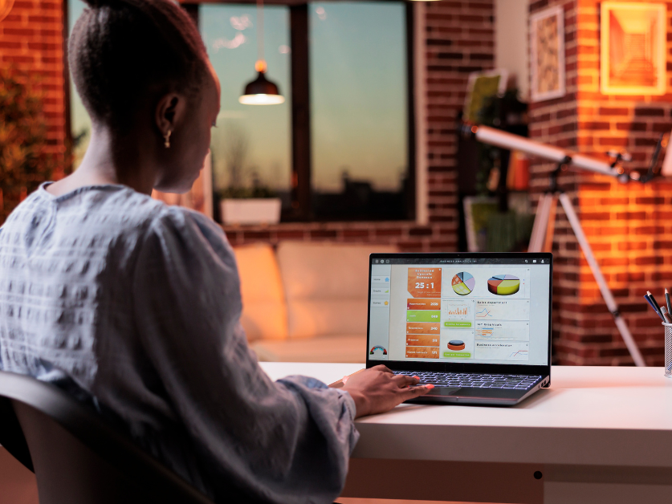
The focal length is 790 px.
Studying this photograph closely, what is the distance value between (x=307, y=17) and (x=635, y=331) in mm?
3116

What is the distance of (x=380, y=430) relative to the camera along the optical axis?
1.16 metres

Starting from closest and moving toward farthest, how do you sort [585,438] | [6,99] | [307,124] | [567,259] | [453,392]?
[585,438], [453,392], [567,259], [6,99], [307,124]

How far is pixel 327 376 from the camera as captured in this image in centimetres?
158

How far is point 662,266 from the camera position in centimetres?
389

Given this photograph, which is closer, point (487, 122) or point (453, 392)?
point (453, 392)

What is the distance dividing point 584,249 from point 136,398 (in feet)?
10.3

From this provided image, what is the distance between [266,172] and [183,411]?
15.5ft

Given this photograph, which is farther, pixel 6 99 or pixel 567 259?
pixel 6 99

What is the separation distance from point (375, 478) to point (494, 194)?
12.3ft

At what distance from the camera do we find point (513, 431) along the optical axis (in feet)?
3.68

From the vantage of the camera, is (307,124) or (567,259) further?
(307,124)

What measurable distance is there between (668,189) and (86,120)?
12.4 feet

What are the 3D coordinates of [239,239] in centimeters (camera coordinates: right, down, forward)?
(-65, -8, 539)

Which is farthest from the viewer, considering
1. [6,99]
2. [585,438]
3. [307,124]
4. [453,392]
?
[307,124]

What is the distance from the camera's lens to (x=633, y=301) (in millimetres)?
3858

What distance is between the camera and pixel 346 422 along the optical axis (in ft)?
3.57

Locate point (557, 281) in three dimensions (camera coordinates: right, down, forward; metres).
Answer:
(1.16, 0.15, 4.07)

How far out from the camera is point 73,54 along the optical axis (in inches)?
37.5

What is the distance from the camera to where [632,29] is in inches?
149

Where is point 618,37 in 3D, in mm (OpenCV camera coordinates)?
(1376, -1047, 3776)

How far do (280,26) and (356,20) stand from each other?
53cm

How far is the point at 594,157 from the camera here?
380 centimetres
